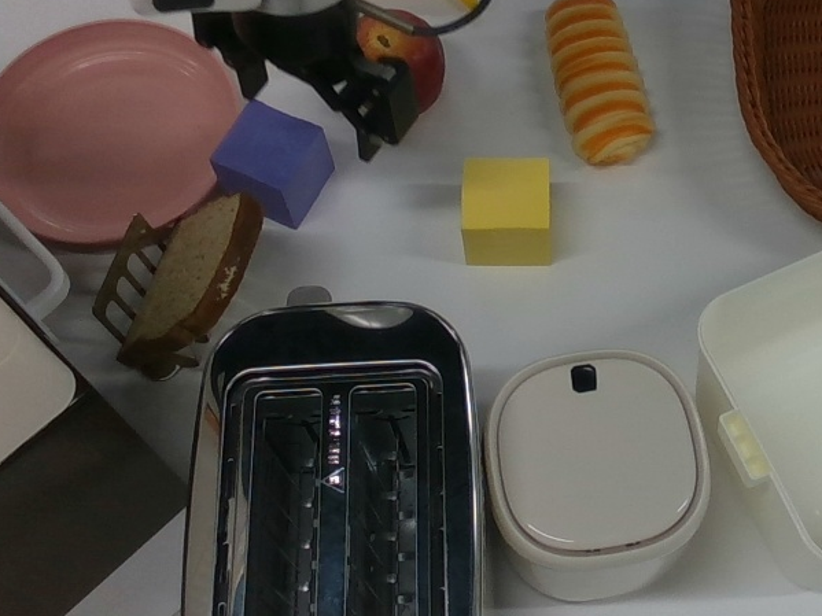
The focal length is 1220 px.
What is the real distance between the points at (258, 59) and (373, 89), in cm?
8.6
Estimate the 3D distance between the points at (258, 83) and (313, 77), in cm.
10.5
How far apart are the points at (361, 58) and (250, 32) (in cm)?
7.1
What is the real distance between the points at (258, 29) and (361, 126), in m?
0.109
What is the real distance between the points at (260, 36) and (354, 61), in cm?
6.5
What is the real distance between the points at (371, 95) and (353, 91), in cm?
3.4
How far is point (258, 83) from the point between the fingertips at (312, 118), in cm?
4.4
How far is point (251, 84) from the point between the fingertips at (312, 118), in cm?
4.5
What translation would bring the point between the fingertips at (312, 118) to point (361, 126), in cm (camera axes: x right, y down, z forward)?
4.4, 1.3, -5.3
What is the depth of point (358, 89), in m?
0.774
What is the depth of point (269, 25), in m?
0.683
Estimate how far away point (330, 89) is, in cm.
75.7
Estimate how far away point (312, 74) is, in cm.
74.6
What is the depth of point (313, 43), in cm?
70.1
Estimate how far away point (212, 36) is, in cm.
78.2
